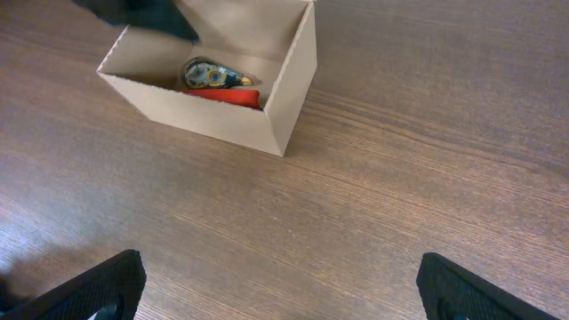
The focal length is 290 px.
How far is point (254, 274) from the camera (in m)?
0.296
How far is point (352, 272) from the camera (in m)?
0.283
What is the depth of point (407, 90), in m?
0.347
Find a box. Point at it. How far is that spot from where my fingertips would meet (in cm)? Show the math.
Where the fingertips would meet: at (281, 265), depth ~ 9.5 cm
Box: at (258, 35), depth ~ 35.5 cm
Ahead = object depth - fingertip depth = 35.5 - 9.5 = 26.0 cm
Right of the fingertips ~ -2.9 cm
Down from the fingertips ~ -18.8 cm
Straight-line distance = sqrt(ahead**2 + right**2 + down**2) = sqrt(26.0**2 + (-2.9)**2 + (-18.8)**2) = 32.2 cm
